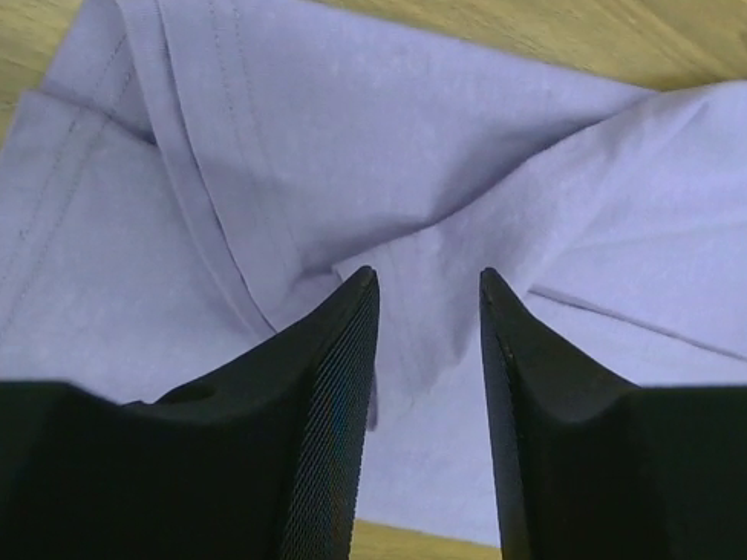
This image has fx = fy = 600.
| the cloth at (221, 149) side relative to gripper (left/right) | left |
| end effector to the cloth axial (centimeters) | 6 |
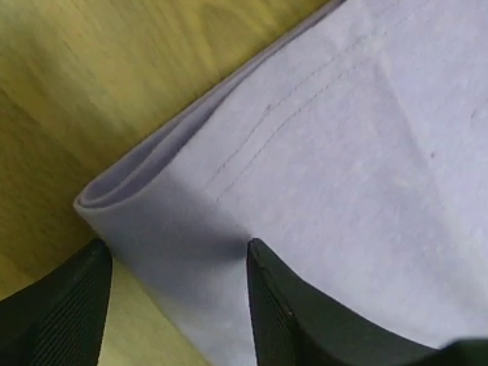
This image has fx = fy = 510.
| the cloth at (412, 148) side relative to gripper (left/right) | right |
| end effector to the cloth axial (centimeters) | 5 |
